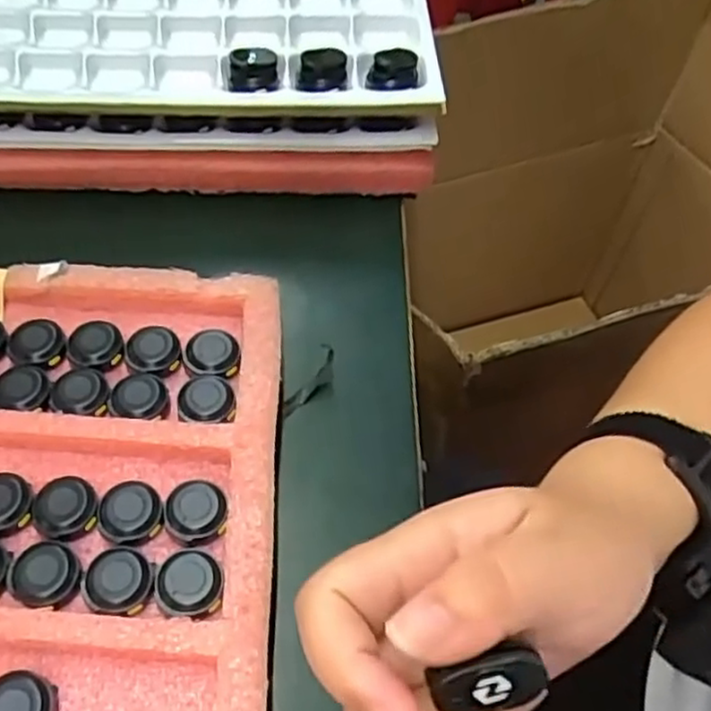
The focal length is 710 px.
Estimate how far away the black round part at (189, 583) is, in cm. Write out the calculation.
Opposite edges: (189, 548), (189, 618)
Real span: about 3.1 cm
Span in the image = 618 - 548 = 70 px
Distance = focal length * real span / span in the image = 710 * 3.1 / 70 = 31.4 cm
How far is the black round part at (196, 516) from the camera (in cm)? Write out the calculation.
Opposite edges: (195, 480), (195, 546)
Real span: about 3.1 cm
Span in the image = 546 - 480 = 66 px
Distance = focal length * real span / span in the image = 710 * 3.1 / 66 = 33.3 cm
